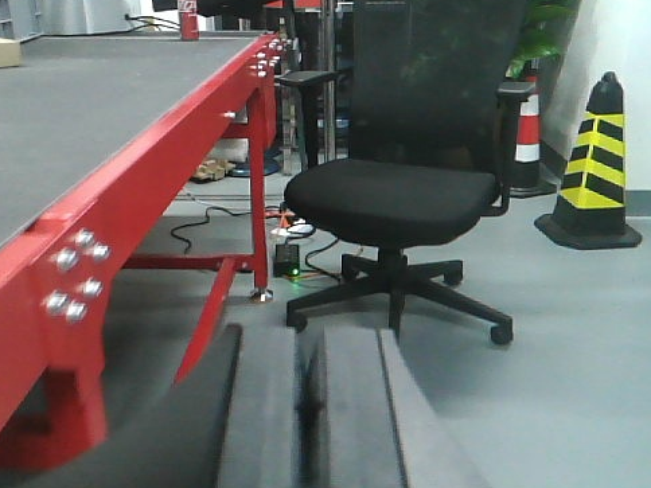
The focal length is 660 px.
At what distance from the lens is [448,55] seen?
1885 millimetres

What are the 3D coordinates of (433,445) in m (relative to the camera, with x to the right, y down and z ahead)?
(0.014, 0.027, 0.089)

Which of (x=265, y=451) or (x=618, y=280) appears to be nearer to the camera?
(x=265, y=451)

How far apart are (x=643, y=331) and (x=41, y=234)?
180.0 cm

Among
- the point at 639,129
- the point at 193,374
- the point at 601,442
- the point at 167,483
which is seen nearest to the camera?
the point at 167,483

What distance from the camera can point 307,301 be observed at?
1894 mm

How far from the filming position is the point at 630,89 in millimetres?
2532

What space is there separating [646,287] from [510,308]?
46.7cm

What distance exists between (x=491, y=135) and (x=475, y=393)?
0.699 meters

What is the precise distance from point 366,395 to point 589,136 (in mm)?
2550

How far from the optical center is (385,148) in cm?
197.1

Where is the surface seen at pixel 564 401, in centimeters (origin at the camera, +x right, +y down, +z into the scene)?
(56.3, 37.2, 161.7)

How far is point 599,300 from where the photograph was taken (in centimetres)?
208.3

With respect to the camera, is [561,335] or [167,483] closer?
[167,483]

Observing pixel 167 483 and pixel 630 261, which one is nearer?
pixel 167 483

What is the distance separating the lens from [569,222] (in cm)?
252.1

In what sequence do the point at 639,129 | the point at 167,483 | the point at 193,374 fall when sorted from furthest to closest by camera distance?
the point at 639,129 > the point at 193,374 > the point at 167,483

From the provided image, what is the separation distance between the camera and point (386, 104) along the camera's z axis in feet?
6.337

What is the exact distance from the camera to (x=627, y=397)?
1634 millimetres

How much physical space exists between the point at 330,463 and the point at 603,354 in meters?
1.889

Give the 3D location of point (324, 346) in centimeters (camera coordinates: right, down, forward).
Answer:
(0.0, 1.7, 11.3)

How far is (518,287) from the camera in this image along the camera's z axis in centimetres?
217.1

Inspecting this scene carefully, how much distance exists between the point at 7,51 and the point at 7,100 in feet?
0.747
